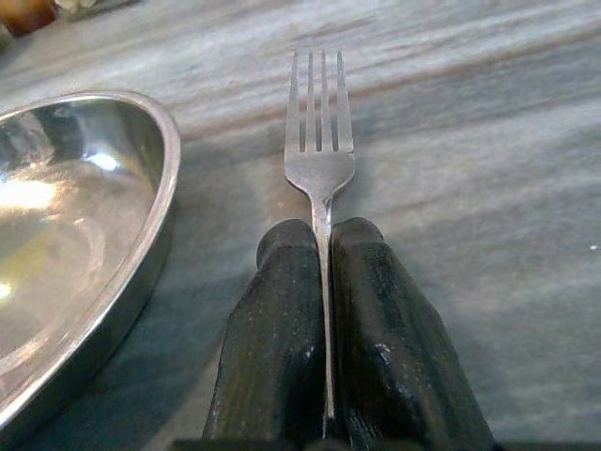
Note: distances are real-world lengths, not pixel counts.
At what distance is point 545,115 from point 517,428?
93 mm

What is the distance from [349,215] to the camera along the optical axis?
113mm

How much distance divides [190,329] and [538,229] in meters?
0.09

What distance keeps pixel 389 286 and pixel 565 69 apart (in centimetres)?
11.1

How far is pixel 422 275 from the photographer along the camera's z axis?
9.3 cm

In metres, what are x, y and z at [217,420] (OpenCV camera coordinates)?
(-0.012, 0.028, 0.053)

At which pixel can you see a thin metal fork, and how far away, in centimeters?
[320,172], 12.5 centimeters

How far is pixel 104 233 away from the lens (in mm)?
135

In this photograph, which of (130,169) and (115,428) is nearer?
(115,428)

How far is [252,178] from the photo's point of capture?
132 mm

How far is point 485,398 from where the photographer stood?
7.4 cm

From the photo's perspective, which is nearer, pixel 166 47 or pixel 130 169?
pixel 130 169

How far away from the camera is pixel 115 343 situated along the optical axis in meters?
0.09

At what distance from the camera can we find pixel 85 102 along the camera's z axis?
0.468 ft

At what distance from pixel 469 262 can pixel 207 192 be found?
0.288 feet

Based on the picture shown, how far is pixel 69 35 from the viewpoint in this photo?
12.96 inches

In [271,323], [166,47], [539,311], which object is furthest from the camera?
[166,47]

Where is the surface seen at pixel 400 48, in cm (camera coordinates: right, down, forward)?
(4.3, -7.4, 16.3)
